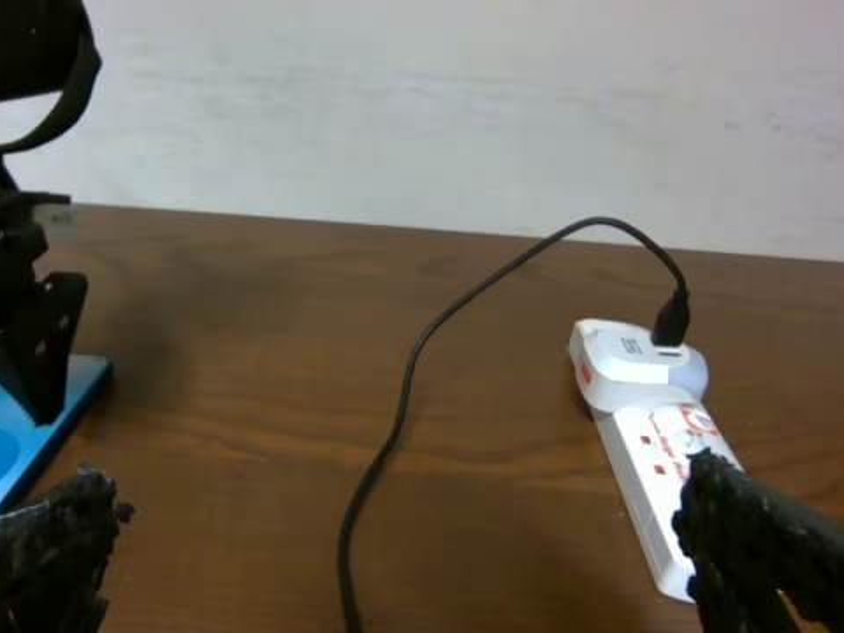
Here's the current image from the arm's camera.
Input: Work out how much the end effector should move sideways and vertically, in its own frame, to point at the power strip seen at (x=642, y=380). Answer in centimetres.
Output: right: 14.6 centimetres; down: 9.6 centimetres
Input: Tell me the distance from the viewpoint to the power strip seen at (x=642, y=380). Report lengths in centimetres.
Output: 32.1 centimetres
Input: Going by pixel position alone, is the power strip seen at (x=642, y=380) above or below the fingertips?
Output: above
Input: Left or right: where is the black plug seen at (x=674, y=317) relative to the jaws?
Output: right
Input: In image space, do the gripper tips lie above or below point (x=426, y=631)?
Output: above
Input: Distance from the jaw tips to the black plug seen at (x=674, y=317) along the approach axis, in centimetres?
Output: 22.5 centimetres
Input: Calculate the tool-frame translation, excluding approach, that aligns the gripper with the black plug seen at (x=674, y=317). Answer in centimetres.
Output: right: 16.6 centimetres; down: 6.6 centimetres
